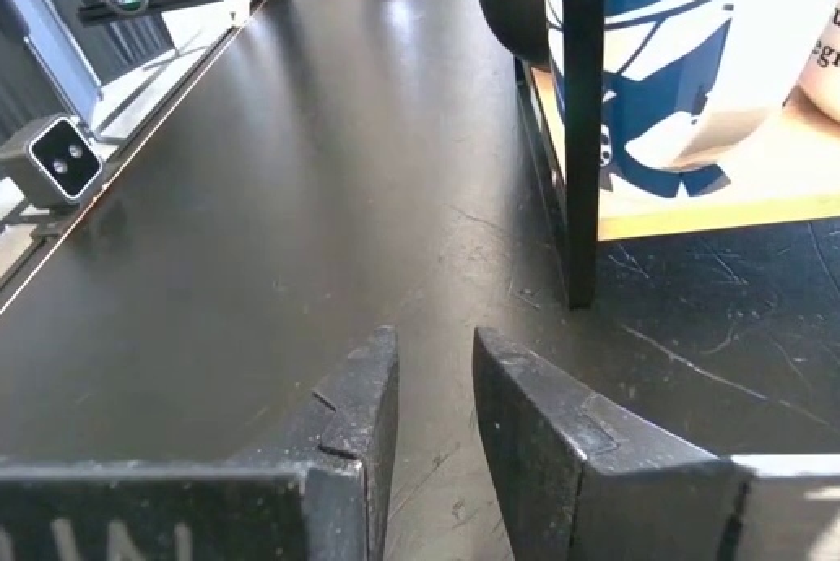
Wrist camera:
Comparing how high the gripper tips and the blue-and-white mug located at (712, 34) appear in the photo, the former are lower.
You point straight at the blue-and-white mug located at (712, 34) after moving 3 inches right and 3 inches up.
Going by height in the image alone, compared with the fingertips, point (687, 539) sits lower.
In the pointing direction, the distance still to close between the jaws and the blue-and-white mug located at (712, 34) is 2 inches.
